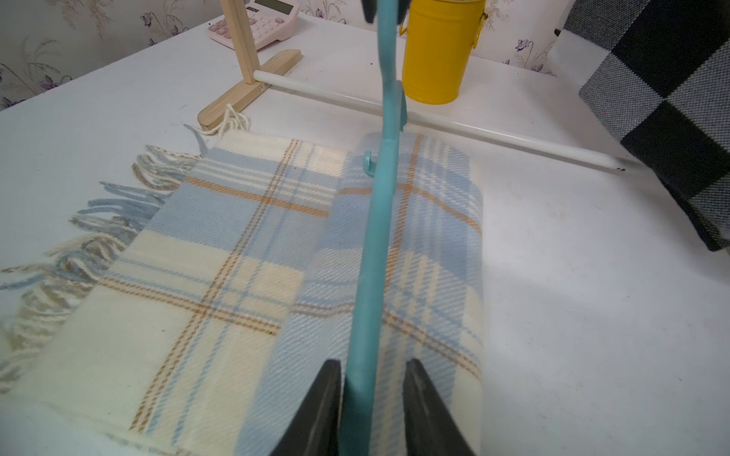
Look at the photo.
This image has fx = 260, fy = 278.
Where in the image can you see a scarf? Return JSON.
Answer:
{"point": [221, 276]}
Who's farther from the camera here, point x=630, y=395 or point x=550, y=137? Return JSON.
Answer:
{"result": "point x=550, y=137"}
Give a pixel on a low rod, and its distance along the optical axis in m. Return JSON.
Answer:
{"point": [474, 133], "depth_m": 0.334}
